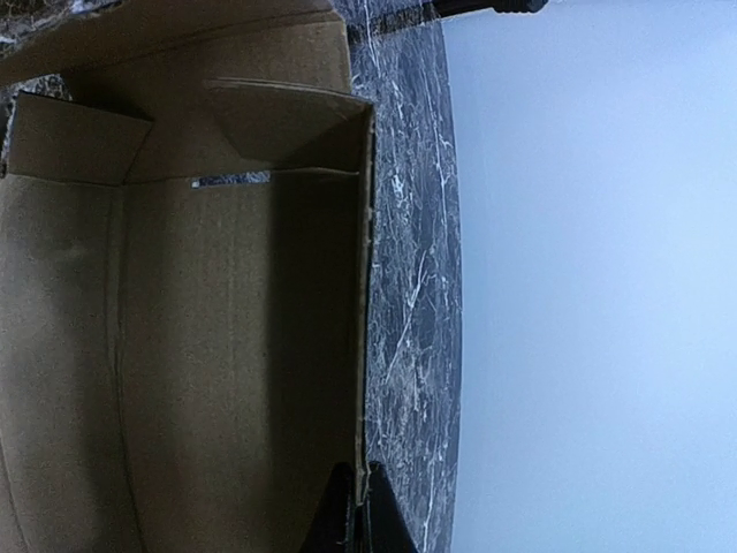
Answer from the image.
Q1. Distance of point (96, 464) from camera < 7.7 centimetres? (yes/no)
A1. No

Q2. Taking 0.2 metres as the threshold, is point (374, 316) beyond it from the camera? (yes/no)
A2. Yes

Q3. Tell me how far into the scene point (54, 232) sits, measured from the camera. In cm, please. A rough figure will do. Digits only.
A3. 12

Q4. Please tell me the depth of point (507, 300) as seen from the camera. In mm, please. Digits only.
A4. 592

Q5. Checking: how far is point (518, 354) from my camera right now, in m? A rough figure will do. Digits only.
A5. 0.58

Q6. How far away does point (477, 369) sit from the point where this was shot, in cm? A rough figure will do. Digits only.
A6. 61

